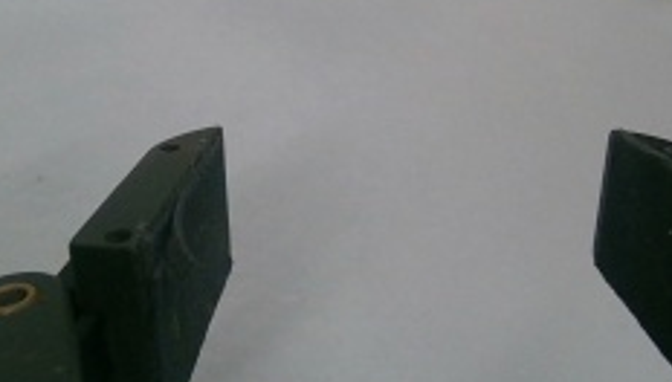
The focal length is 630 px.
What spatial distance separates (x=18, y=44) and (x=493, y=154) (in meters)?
0.148

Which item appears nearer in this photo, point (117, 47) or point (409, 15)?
point (117, 47)

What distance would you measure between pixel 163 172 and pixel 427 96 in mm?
143

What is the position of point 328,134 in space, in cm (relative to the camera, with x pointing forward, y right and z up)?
(19.2, -0.2, 1.7)

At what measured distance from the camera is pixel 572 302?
0.641 ft

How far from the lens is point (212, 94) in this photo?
0.601ft

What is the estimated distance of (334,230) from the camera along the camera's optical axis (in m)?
0.177

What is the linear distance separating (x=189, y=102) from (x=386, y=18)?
86mm

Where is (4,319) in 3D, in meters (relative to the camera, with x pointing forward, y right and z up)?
(0.067, -0.035, -0.013)

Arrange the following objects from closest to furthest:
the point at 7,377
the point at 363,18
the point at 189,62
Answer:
the point at 7,377 → the point at 189,62 → the point at 363,18

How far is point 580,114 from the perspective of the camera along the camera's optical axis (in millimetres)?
243

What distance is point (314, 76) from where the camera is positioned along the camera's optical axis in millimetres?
201

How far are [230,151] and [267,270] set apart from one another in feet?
0.119

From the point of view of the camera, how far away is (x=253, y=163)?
177 millimetres

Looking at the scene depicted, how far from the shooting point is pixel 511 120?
22.6 centimetres

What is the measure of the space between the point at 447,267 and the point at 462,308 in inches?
0.49

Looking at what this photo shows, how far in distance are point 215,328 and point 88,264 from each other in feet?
0.277

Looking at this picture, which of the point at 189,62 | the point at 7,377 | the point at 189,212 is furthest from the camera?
the point at 189,62

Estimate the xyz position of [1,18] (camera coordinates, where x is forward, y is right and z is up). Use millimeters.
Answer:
(169, -90, 47)

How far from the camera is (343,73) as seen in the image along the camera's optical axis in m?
0.206

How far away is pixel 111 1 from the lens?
185 mm

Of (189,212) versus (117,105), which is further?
(117,105)

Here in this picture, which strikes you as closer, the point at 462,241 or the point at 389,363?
the point at 389,363
